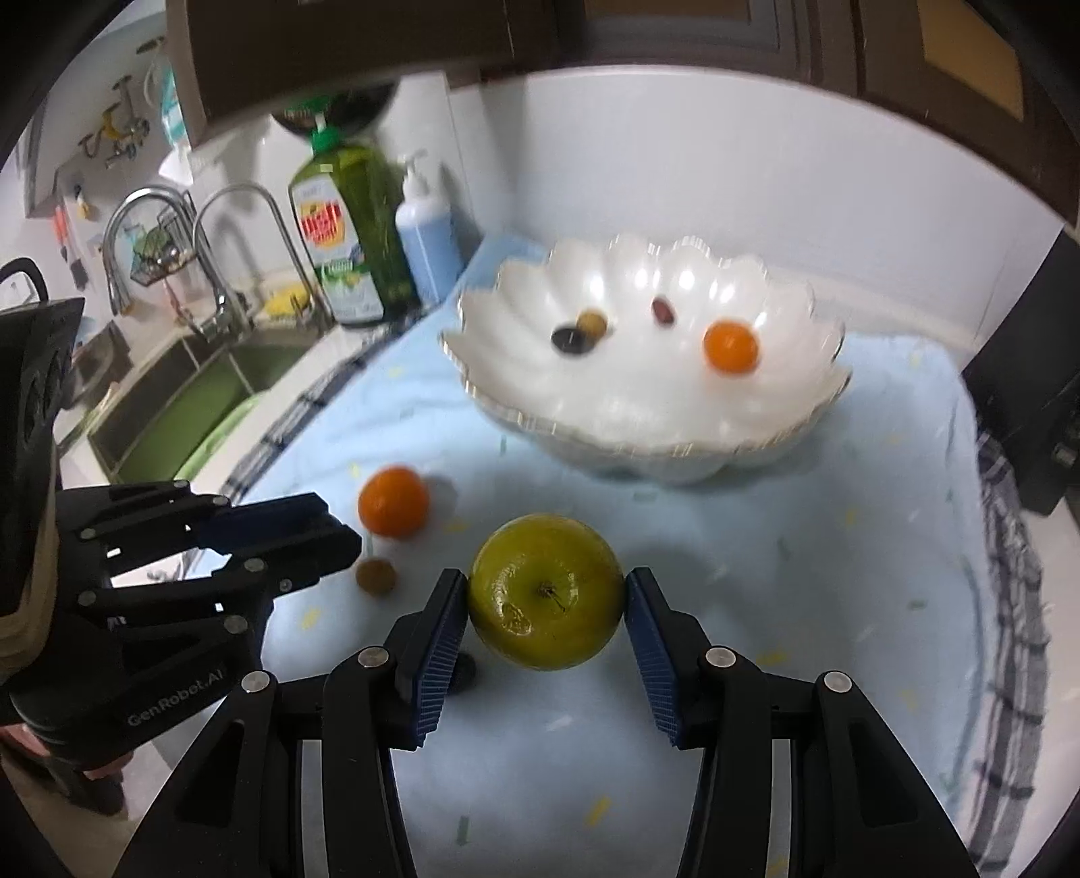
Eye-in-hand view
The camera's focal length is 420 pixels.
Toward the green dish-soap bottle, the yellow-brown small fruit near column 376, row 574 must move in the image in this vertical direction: up.
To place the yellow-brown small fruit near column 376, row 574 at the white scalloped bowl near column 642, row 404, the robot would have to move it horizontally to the right in the image.
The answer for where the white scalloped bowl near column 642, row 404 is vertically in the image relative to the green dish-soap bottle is down.
